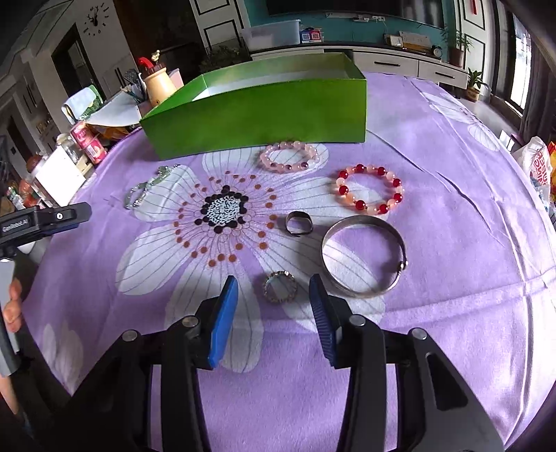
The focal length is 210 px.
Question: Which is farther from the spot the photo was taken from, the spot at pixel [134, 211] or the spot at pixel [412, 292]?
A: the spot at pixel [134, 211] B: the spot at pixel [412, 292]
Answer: A

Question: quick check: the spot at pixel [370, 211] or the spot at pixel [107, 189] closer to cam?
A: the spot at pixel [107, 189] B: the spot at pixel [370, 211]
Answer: B

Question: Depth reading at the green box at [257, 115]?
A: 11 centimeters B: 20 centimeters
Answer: B

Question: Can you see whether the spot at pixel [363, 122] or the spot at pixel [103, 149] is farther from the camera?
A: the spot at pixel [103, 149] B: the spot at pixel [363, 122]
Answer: A

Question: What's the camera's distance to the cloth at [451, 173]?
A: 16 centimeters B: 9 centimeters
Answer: A

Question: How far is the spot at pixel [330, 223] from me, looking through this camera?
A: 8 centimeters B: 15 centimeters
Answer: B

